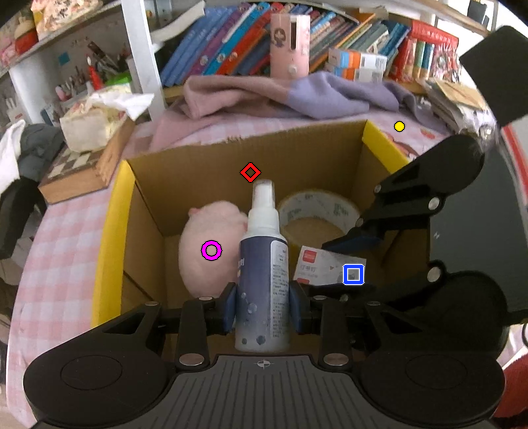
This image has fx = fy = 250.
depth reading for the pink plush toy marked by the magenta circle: 17.4 cm.
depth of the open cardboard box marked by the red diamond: 22.7 cm.
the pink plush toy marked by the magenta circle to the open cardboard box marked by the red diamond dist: 9.1 cm.
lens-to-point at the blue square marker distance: 17.6 cm.
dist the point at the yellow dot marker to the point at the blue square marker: 42.1 cm.
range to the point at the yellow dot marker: 43.5 cm.
